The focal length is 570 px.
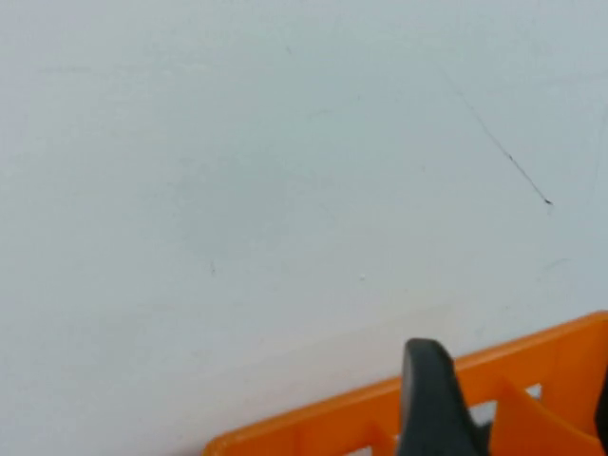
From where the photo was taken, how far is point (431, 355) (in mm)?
103

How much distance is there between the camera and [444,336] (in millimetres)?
289

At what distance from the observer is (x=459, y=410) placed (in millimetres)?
86

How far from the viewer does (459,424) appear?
0.083 m
